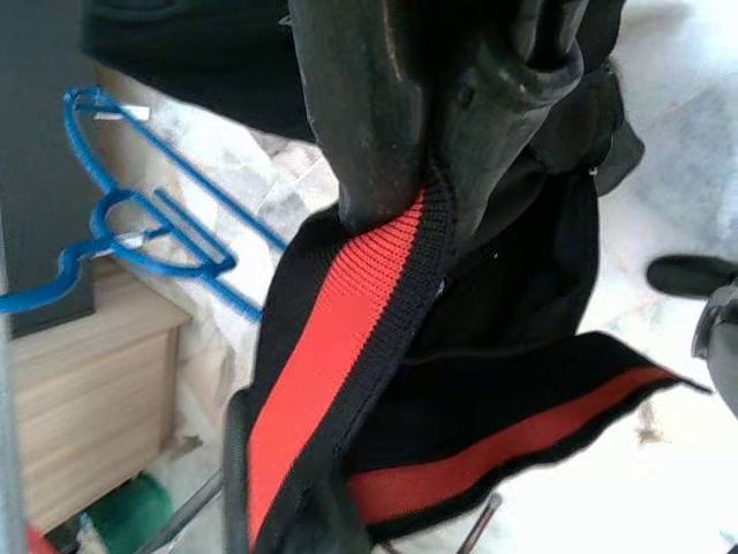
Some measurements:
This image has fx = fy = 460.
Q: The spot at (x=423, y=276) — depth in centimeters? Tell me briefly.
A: Maybe 6.8 cm.
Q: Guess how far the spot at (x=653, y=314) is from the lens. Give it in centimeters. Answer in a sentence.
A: Its depth is about 74.8 cm.
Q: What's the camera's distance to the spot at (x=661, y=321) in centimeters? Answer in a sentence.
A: That's 74.5 cm.
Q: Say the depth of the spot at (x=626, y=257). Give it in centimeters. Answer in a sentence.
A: The depth is 74.2 cm.
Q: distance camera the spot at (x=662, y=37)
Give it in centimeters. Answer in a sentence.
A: It's roughly 64.7 cm from the lens.
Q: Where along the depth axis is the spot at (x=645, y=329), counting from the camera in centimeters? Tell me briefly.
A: Approximately 75.9 cm.
